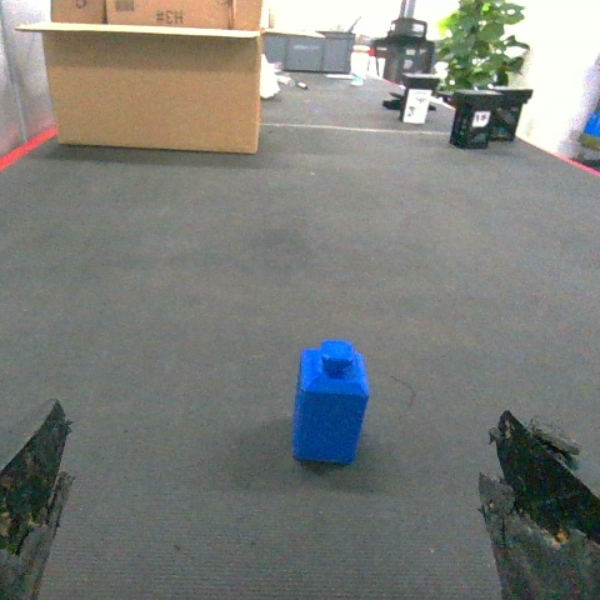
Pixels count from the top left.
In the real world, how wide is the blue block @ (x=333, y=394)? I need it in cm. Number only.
4.7
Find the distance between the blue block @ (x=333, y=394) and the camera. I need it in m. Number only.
0.333
